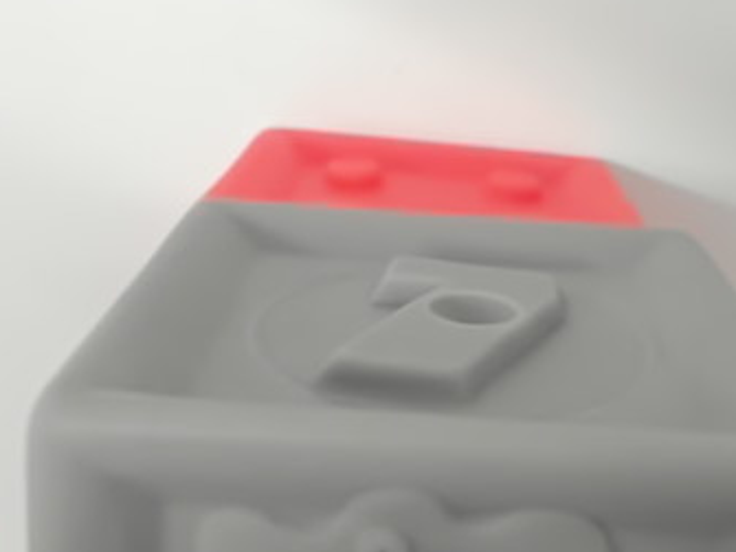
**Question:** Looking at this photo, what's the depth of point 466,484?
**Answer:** 74 millimeters

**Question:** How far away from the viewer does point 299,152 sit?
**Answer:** 160 millimeters

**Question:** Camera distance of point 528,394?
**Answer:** 86 millimeters

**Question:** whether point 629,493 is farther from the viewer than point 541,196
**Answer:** No

